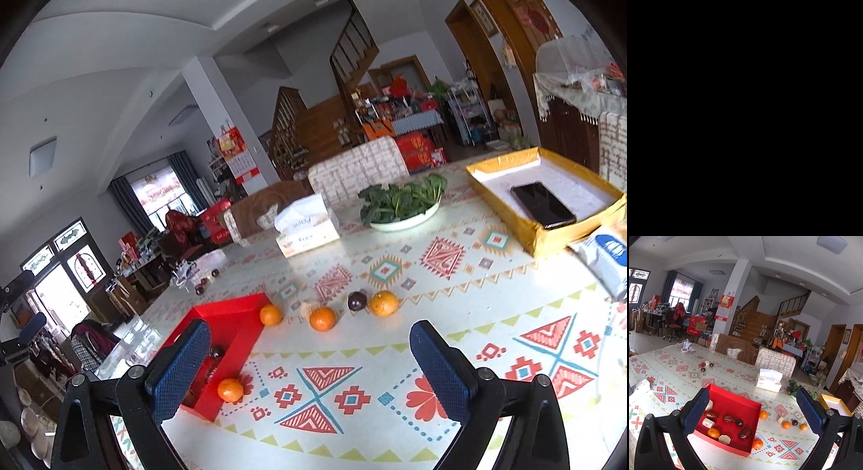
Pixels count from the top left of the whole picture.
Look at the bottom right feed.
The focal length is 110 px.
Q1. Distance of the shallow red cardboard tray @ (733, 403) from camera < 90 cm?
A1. yep

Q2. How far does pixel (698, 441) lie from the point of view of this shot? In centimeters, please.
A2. 21.5

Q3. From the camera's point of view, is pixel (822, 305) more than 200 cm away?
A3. yep

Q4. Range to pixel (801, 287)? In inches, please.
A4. 162.4

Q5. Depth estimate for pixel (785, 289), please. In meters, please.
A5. 4.653

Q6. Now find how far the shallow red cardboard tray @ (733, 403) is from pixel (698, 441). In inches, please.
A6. 8.9

